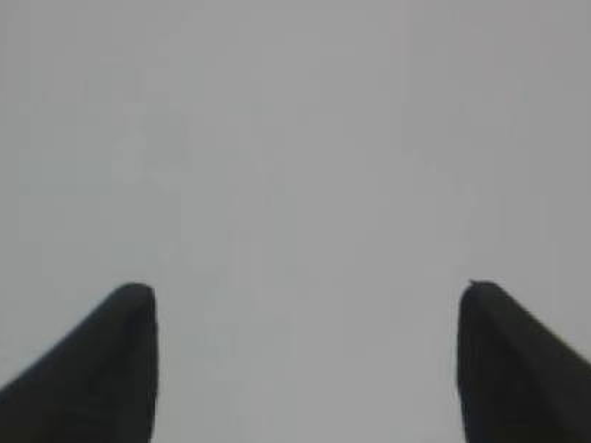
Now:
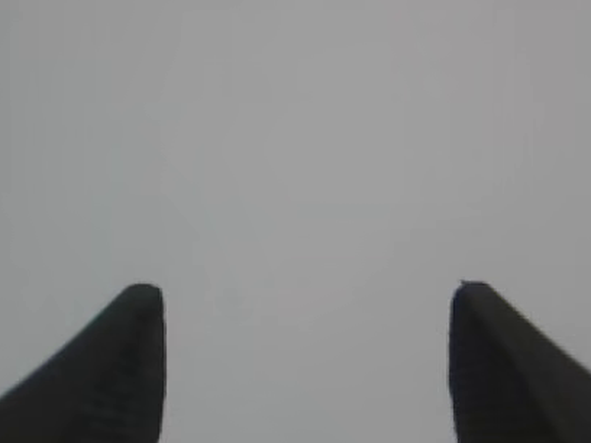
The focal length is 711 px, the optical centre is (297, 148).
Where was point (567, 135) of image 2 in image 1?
out of view
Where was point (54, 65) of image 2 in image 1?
out of view
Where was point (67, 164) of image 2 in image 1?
out of view
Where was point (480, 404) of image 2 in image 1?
on the gripper
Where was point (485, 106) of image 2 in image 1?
out of view
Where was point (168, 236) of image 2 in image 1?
out of view
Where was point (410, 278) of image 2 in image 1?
out of view
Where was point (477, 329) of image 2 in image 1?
on the gripper
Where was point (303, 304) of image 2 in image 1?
out of view
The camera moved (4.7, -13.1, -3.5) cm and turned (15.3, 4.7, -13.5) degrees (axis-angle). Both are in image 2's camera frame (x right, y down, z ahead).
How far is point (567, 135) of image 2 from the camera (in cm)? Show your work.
In image 1: out of view, so can't triangulate
Estimated depth: about 37.3 cm
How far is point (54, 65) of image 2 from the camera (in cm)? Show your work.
In image 1: out of view, so can't triangulate
Estimated depth: about 39.1 cm
